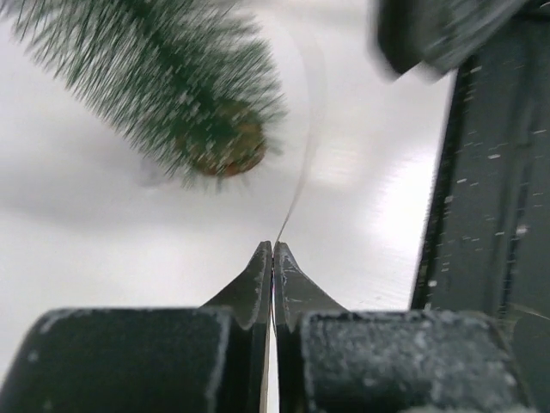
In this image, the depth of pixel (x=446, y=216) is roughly 29.4cm.
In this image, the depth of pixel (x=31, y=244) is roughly 33.8cm.
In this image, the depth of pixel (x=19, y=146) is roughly 36.8cm.
